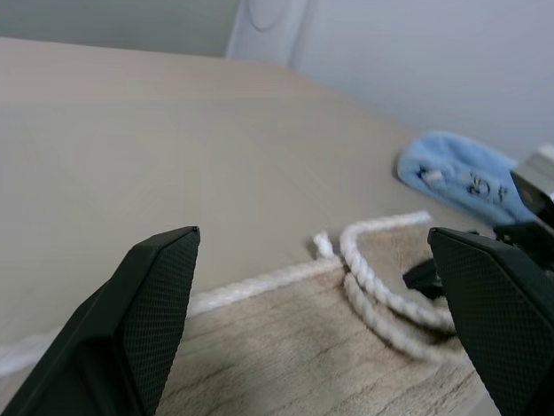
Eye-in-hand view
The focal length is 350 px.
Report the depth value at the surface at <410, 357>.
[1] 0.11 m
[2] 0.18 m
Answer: [2]
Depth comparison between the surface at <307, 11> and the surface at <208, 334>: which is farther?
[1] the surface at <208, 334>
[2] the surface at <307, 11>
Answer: [2]
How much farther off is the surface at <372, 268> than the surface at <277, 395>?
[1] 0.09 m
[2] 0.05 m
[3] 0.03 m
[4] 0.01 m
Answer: [1]
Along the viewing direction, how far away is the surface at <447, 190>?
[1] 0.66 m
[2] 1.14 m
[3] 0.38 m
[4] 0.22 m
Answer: [3]
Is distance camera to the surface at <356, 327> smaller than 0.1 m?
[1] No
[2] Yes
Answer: [1]
